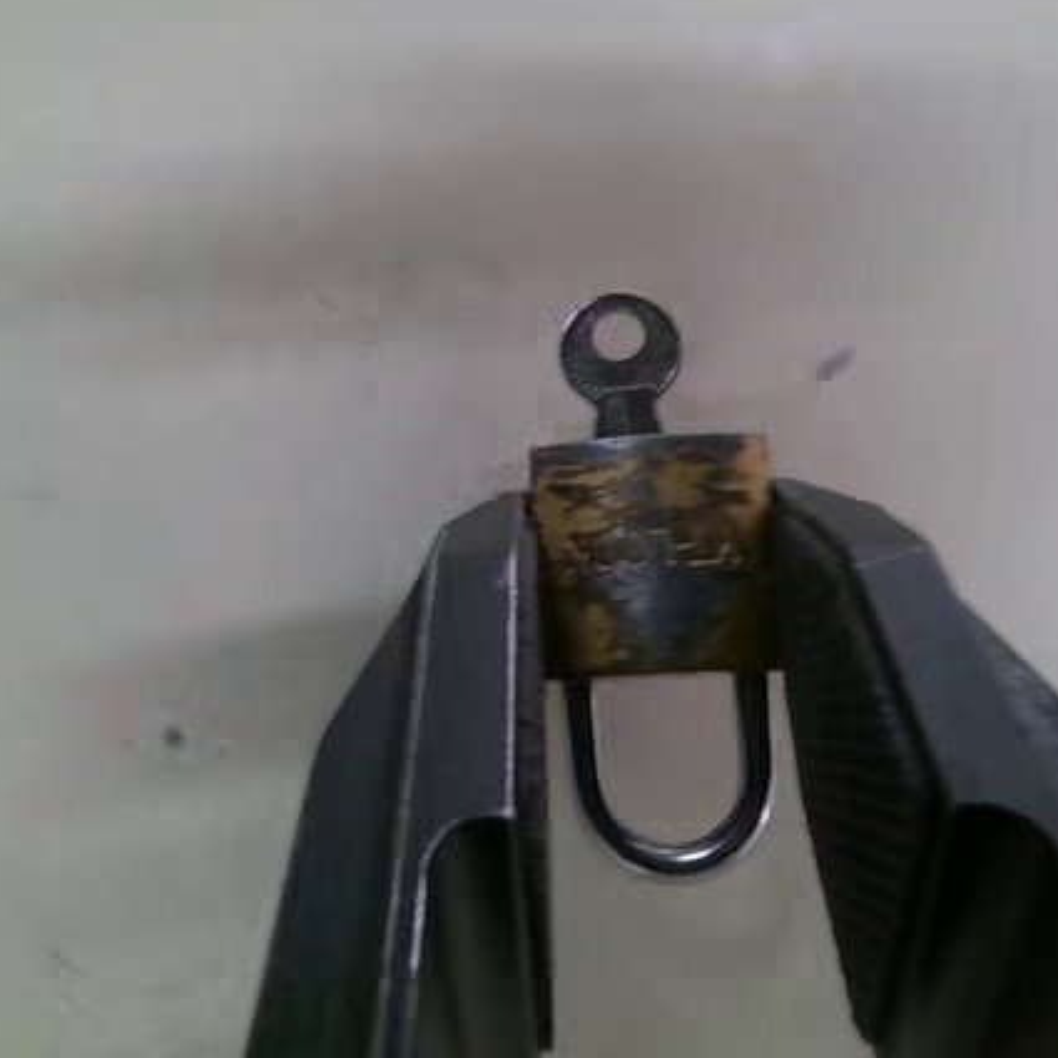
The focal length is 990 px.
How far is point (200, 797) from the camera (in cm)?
9.9
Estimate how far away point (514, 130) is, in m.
0.13
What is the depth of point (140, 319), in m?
0.11
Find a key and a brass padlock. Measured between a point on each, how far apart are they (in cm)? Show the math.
Key: pixel (616, 357), depth ~ 11.5 cm
Brass padlock: pixel (653, 553), depth ~ 9.2 cm
Offset across the image ~ 2.1 cm
Depth offset = 11.5 - 9.2 = 2.3 cm
Distance = sqrt(offset across the image**2 + depth offset**2) = sqrt(2.1**2 + 2.3**2) = 3.1 cm
